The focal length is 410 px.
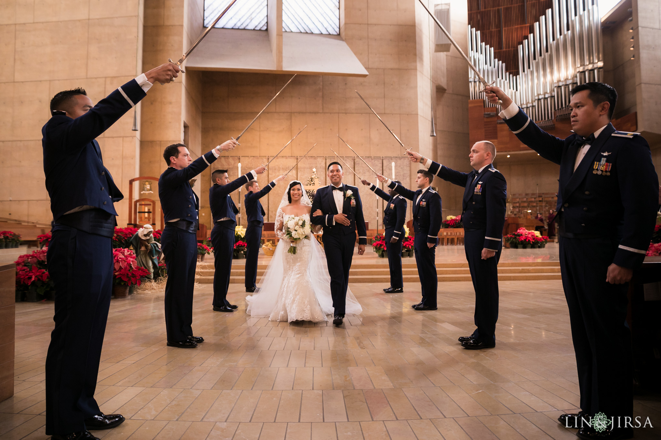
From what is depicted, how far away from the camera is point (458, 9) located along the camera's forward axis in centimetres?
2142

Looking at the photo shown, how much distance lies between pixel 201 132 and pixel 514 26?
54.4 feet

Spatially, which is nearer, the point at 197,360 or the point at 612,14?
the point at 197,360

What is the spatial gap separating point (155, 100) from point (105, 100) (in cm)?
1439

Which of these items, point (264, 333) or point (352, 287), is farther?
point (352, 287)

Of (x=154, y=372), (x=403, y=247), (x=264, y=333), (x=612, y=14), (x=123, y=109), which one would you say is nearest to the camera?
(x=123, y=109)

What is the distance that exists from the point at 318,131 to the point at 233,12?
253 inches

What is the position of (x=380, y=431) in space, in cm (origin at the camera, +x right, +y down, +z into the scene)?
(28, 116, 227)

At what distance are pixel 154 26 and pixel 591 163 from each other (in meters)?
16.6

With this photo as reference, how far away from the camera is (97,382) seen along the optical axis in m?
3.10

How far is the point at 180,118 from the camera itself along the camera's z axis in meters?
15.1

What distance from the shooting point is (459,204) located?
850 inches

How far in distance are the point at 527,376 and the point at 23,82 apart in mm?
17794

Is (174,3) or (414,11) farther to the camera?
(414,11)

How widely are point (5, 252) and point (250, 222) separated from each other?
299 inches

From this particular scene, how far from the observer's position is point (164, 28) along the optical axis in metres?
15.2

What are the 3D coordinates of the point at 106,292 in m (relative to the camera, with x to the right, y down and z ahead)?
(-1.31, 0.42, 2.41)

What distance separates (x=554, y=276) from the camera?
9.68m

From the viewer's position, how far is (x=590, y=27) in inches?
715

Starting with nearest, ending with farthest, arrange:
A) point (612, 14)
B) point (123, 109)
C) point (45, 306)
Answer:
point (123, 109), point (45, 306), point (612, 14)

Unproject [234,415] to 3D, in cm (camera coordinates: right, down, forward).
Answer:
(-58, 117, 247)

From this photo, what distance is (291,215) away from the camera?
5.41m

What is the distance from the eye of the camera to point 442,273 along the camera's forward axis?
9727 millimetres
